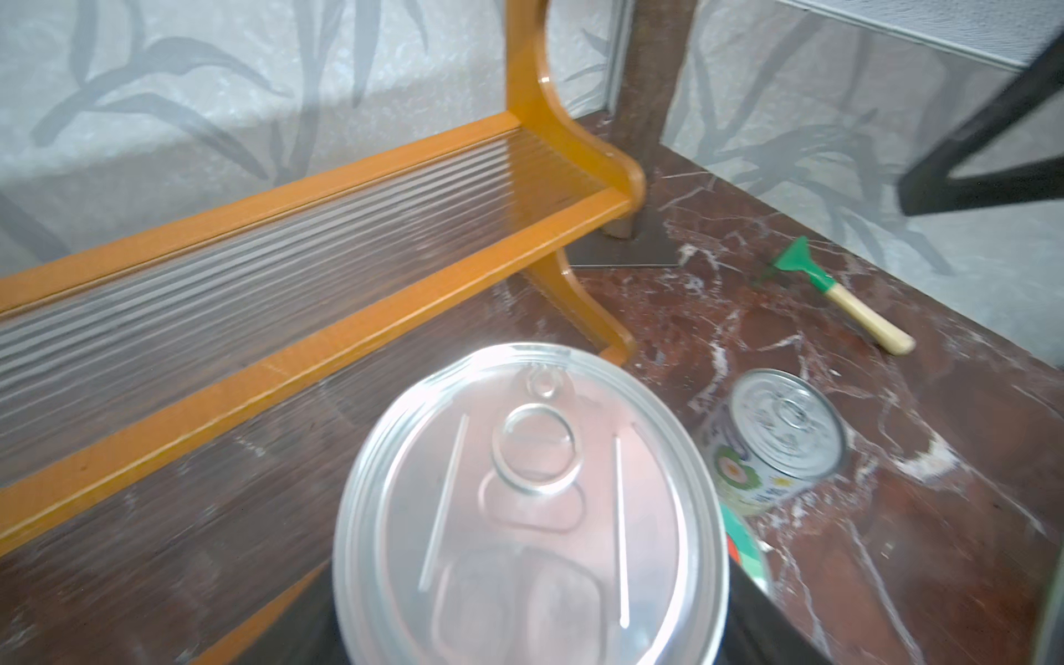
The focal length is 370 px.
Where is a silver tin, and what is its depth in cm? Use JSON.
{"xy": [530, 525], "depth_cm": 7.4}
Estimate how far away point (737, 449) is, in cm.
25.0
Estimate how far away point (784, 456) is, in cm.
23.8
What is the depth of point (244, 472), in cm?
29.1
